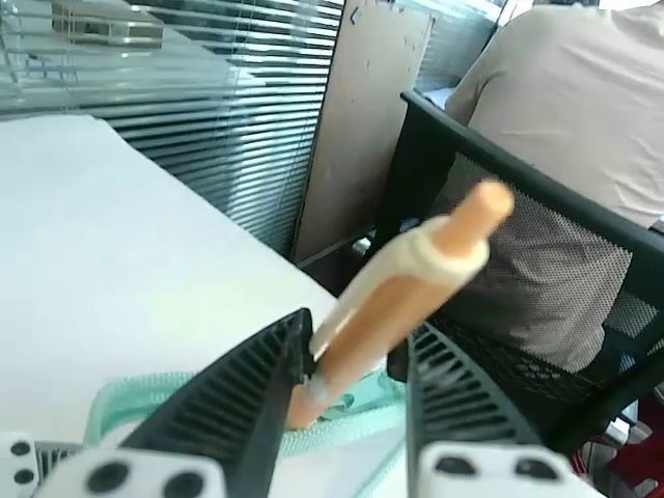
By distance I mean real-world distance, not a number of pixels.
The distance from point 647,183 to point 175,134 is seventy-seven centimetres.
By my estimate, point 529,365 is seventy-four centimetres from the camera.
When point 328,465 and point 647,183 are compared by distance to the camera, the closer is point 328,465.
Point 204,137 lies at a distance from point 529,365 of about seventy-one centimetres.
The z-distance from the camera to point 330,472 is thirty-six centimetres.
